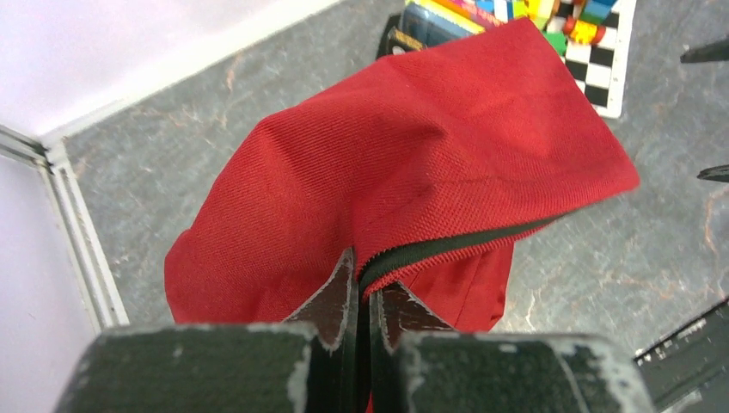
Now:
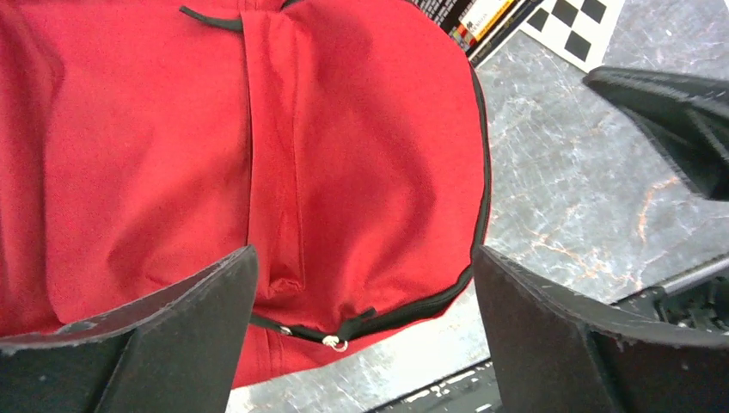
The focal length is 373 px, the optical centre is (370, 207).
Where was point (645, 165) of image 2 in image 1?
[695, 180]
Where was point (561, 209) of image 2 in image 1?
[620, 244]
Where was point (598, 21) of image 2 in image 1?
[610, 65]
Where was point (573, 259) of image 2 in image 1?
[644, 286]
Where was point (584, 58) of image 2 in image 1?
[605, 105]
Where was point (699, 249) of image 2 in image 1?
out of view
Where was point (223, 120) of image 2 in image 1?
hidden
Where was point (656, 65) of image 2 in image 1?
[681, 83]
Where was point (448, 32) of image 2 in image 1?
hidden
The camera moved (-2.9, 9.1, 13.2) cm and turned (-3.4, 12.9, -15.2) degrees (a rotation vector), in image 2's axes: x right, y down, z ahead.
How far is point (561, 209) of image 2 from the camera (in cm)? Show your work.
Match in image 1: (620, 244)
Lens distortion: small
With the camera's turn undone = (620, 244) rotated by (3.4, -12.9, 15.2) degrees = (499, 266)
Disparity in x = 499 - 561 = -62 px
Pixels from centre = 499 - 370 = 129 px
Depth = (focal length × move right - pixels from centre × move ahead) / disparity = (373 × (-2.9) - 129 × 13.2) / (-62) = (-1081.7 - 1702.8) / (-62) = -2784.5 / (-62) = 44.9 cm
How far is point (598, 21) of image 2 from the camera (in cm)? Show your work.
Match in image 1: (610, 65)
Lens distortion: small
With the camera's turn undone = (610, 65) rotated by (3.4, -12.9, 15.2) degrees = (536, 109)
Disparity in y = 109 - 21 = 88 px
Pixels from centre = 109 - 207 = -98 px
Depth = (focal length × move down - pixels from centre × move ahead) / disparity = (373 × 9.1 - (-98) × 13.2) / 88 = (3394.3 - (-1293.6)) / 88 = 4687.9 / 88 = 53.3 cm
